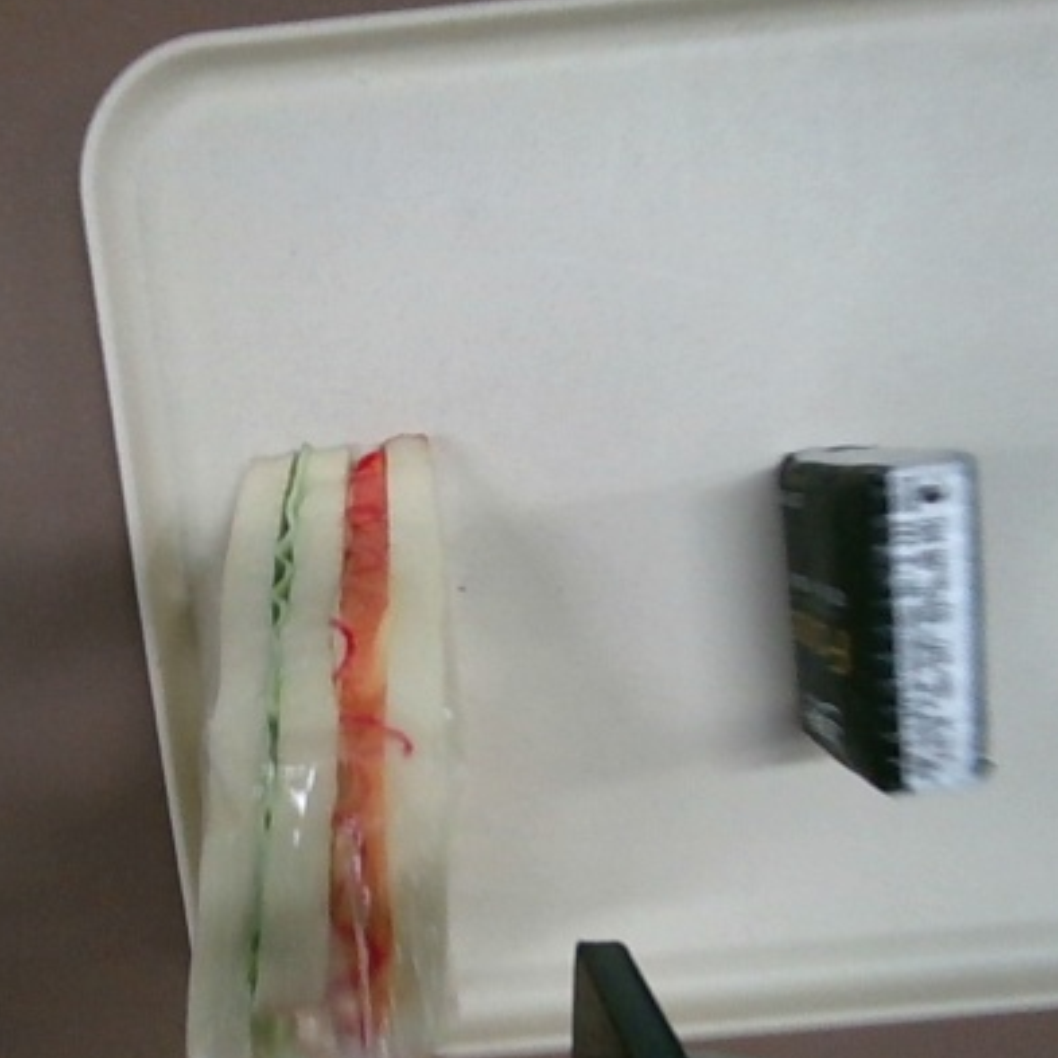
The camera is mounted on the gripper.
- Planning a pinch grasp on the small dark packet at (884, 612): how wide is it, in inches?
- 1.8 inches
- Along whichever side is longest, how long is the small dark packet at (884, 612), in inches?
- 3.0 inches
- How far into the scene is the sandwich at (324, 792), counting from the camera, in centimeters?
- 20.4 centimeters
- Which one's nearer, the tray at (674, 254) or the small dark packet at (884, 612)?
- the small dark packet
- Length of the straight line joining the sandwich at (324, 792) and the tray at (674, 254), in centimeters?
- 16.0 centimeters
